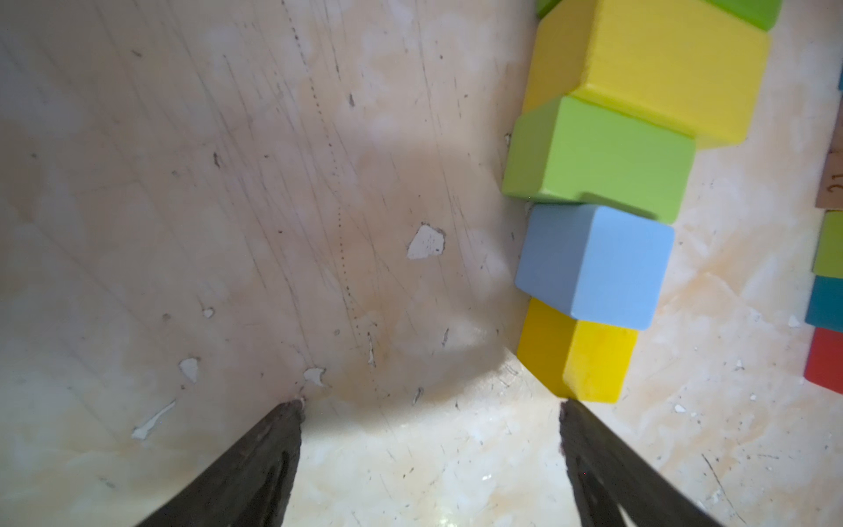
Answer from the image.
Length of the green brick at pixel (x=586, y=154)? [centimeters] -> 5.3 cm
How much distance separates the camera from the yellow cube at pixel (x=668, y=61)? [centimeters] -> 7.7 cm
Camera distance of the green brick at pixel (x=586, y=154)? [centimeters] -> 8.0 cm
